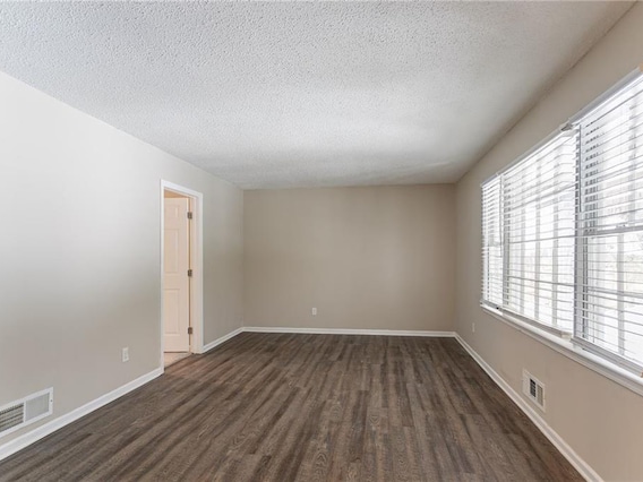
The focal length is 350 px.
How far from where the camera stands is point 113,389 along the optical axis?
10.6ft

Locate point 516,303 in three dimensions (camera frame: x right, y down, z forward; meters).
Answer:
(1.73, 0.56, 3.08)

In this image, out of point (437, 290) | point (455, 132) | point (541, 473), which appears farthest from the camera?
point (437, 290)

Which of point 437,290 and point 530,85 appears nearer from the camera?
point 530,85

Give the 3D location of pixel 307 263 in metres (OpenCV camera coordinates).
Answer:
(-0.23, 0.37, 6.04)

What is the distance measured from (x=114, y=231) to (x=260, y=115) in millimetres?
1687

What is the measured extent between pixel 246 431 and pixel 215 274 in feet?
9.59

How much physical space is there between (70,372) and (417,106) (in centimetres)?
336

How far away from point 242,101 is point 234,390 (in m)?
2.60

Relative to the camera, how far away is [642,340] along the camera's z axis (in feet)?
5.20

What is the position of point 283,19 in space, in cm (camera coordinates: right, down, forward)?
(-18, -108, 174)

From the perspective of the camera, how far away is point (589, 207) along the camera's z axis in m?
1.97

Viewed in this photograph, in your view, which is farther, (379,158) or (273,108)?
(379,158)

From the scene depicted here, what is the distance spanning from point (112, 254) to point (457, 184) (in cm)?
470

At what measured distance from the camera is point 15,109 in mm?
2415

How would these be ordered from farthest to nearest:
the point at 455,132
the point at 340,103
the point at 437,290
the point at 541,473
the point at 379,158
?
the point at 437,290 → the point at 379,158 → the point at 455,132 → the point at 340,103 → the point at 541,473

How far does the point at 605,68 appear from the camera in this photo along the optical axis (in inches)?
71.3

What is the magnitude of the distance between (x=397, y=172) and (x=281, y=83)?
113 inches

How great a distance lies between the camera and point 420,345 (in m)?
5.04

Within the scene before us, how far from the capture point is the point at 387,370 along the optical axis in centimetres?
396

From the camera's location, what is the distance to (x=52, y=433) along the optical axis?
2603 millimetres

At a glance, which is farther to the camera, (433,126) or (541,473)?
(433,126)

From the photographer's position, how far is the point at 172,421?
2796 mm
